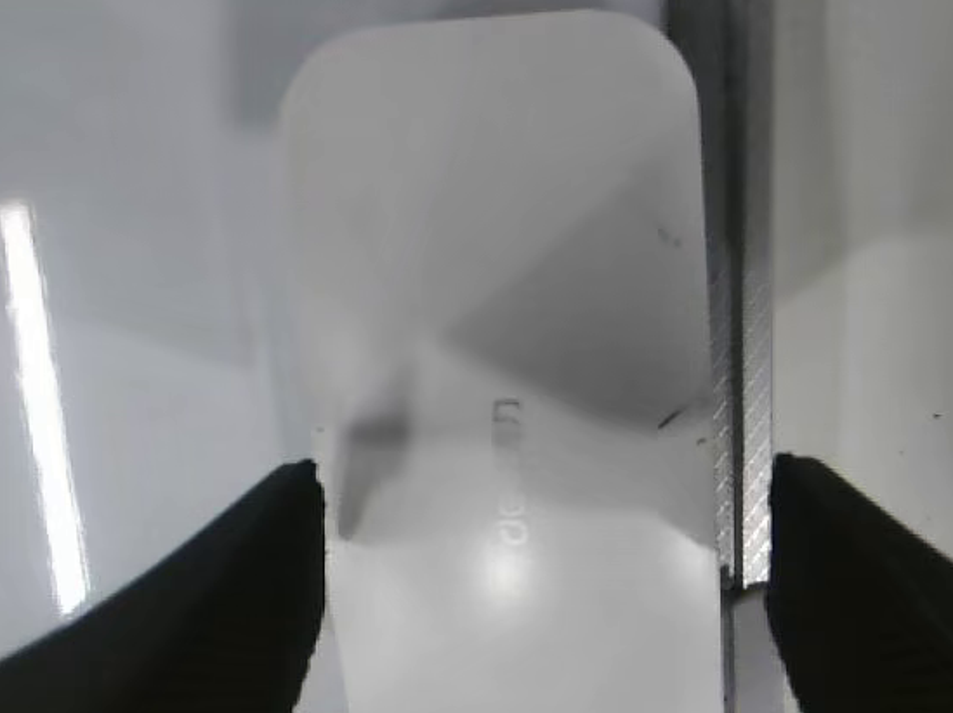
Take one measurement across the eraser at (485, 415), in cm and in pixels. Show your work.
Real size ≈ 5.8 cm
Endpoints: (324, 433), (710, 390)
Size in pixels = √((710 − 324)² + (433 − 390)²) = 388 px
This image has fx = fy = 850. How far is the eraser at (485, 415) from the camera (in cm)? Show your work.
Distance from the camera = focal length × real size ÷ size in pixels = 850 × 5.8 ÷ 388 = 12.7 cm
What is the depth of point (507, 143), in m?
0.123
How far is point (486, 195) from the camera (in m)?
0.123
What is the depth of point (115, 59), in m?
0.151
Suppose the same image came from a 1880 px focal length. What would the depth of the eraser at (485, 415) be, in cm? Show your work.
Distance from the camera = focal length × real size ÷ size in pixels = 1880 × 5.8 ÷ 388 = 28.1 cm
